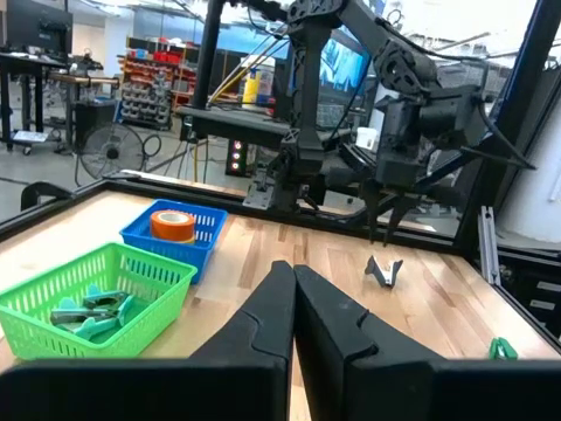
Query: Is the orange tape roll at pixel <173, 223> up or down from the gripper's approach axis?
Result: Down.
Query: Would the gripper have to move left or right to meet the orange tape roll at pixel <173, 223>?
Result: Left.
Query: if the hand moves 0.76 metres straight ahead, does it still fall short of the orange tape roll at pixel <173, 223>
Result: Nope.
